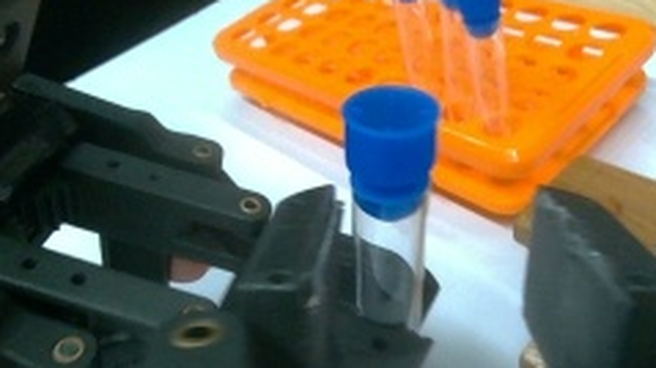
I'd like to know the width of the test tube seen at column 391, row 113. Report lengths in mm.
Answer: 13
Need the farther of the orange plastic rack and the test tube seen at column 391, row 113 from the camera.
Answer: orange plastic rack
